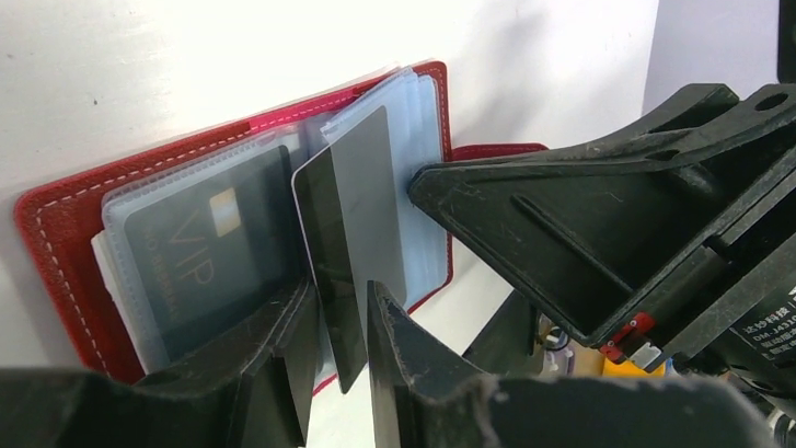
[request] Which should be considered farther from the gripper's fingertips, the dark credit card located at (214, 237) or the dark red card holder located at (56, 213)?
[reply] dark red card holder
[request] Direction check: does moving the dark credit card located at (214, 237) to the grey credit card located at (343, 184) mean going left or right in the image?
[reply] right
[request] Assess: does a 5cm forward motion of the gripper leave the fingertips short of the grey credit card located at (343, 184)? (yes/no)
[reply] No.
